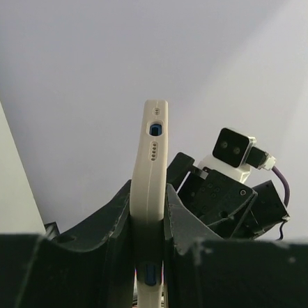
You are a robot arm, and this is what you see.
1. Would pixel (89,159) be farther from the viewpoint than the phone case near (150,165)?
Yes.
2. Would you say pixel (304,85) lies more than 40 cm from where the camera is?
Yes.
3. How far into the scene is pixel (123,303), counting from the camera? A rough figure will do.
0.09 m.
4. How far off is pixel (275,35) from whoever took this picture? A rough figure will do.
0.80 m.
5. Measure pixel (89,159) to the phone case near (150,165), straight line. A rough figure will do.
0.75 m.
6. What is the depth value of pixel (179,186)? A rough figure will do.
0.33 m.
